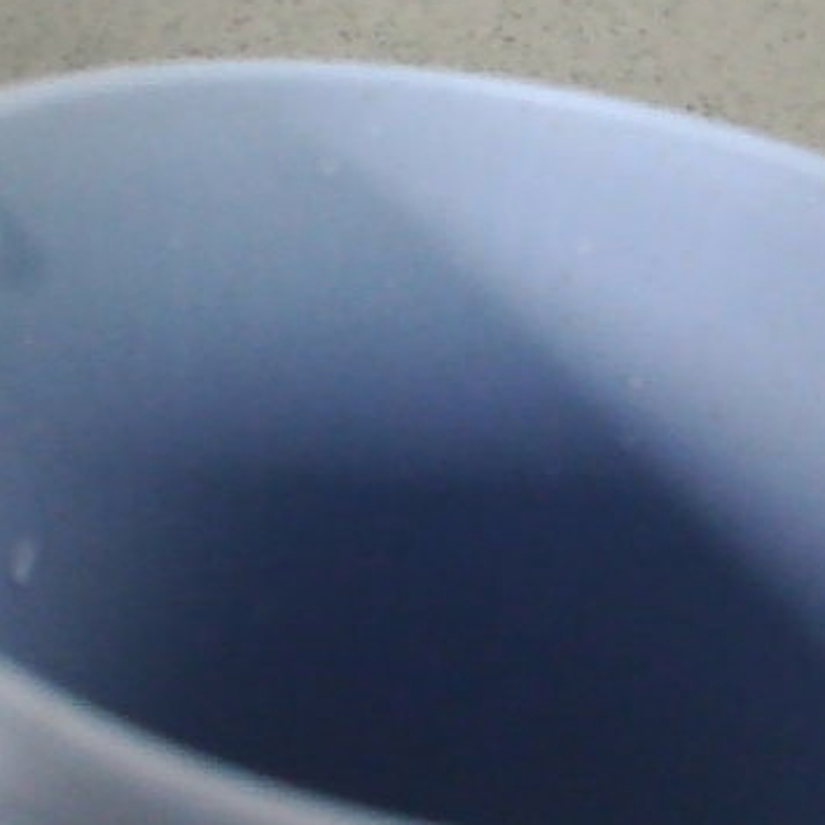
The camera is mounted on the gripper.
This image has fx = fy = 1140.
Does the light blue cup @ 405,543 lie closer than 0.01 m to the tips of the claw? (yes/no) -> No
